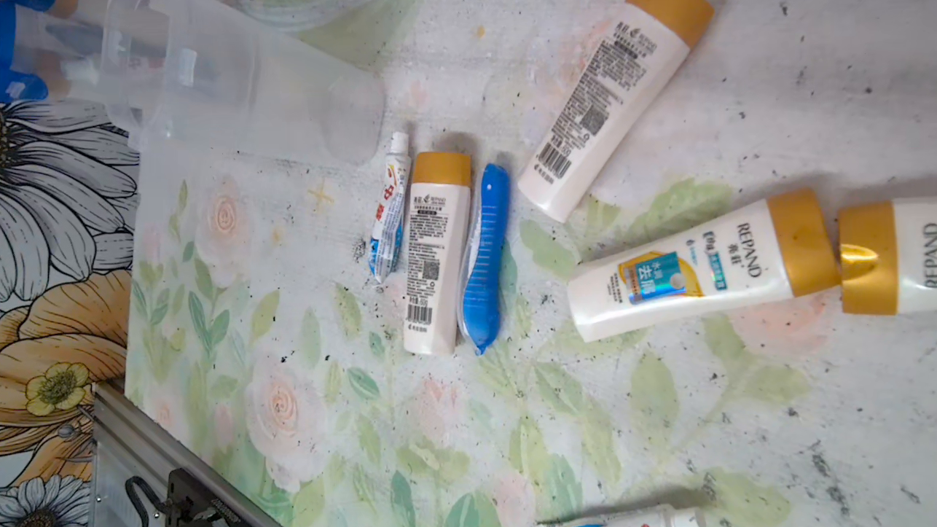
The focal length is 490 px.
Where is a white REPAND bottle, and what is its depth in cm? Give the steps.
Position in the image: (662, 16)
Edges: (582, 73), (639, 115)
Apparent size = √((639 − 582)² + (115 − 73)²) = 71 px
True size ≈ 3.5 cm
Distance = focal length × true size ÷ apparent size = 490 × 3.5 ÷ 71 = 24.2 cm
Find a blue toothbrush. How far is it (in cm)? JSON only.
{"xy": [492, 201], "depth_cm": 29.4}
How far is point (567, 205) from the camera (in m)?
0.261
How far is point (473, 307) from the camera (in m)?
0.299
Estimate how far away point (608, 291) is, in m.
0.245
